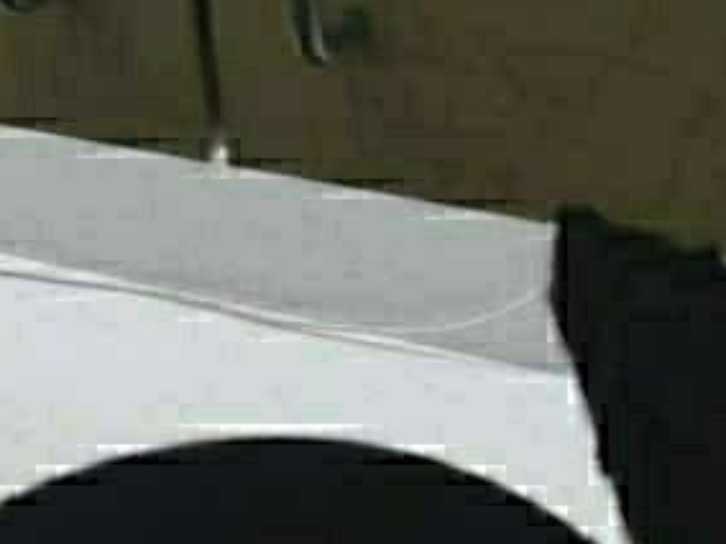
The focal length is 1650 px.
Looking at this photo, is the surface at (172, 483) farther from the camera than the surface at (377, 435)? True or false?

False.

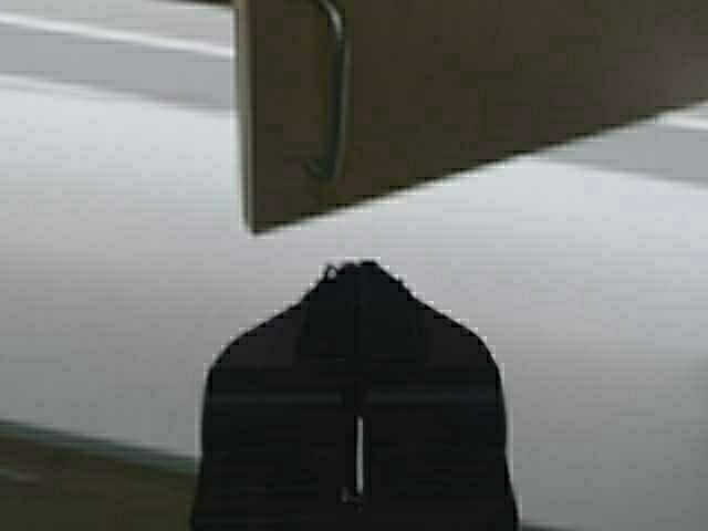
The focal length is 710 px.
Looking at this photo, is the surface at (320, 227) farther from the camera than the surface at (534, 437)? True or false?

True.

